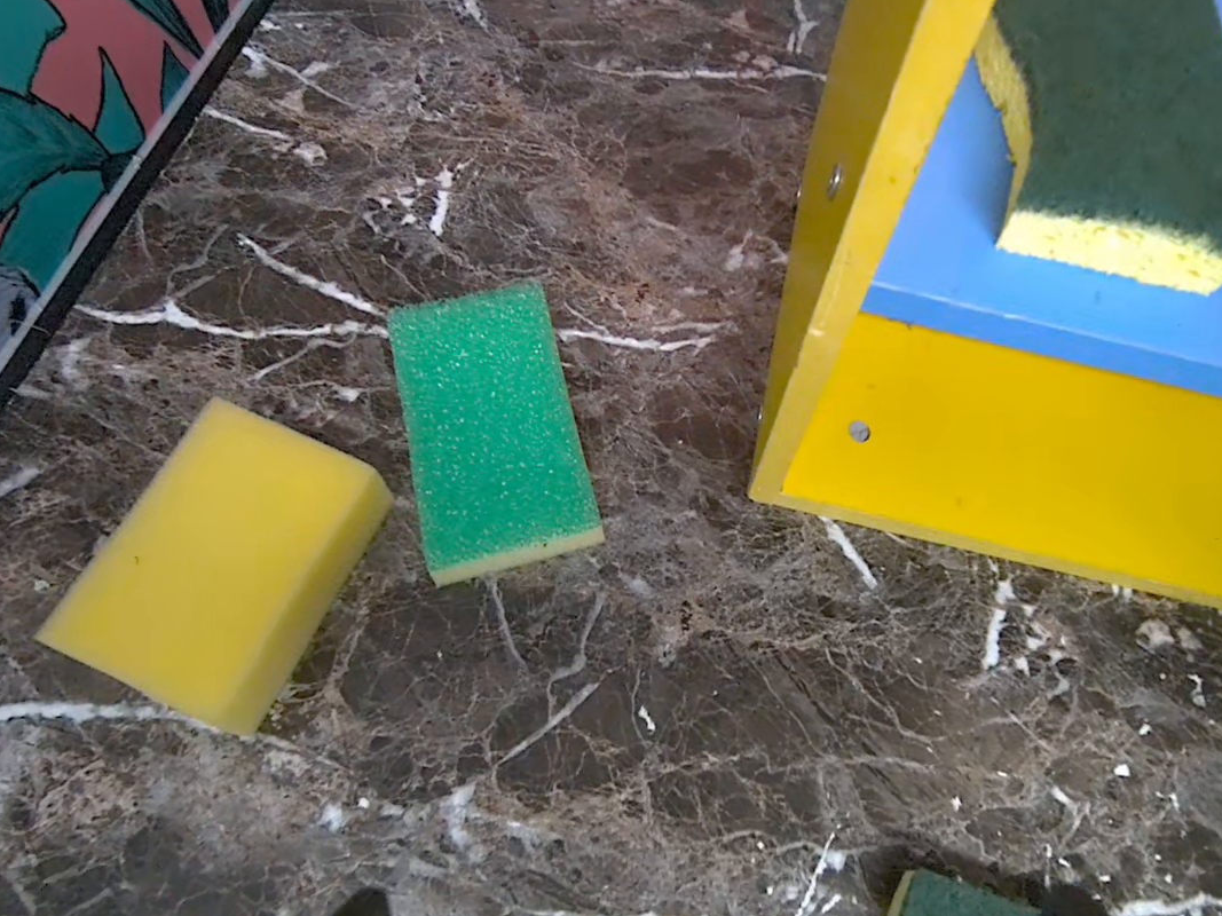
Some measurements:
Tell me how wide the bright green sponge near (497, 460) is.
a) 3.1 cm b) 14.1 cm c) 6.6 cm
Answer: c
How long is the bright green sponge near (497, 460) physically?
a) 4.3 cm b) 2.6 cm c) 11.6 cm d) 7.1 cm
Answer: c
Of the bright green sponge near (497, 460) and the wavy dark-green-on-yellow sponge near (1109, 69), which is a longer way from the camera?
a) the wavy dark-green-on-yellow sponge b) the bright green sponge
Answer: b
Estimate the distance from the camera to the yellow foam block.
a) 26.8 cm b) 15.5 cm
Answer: a
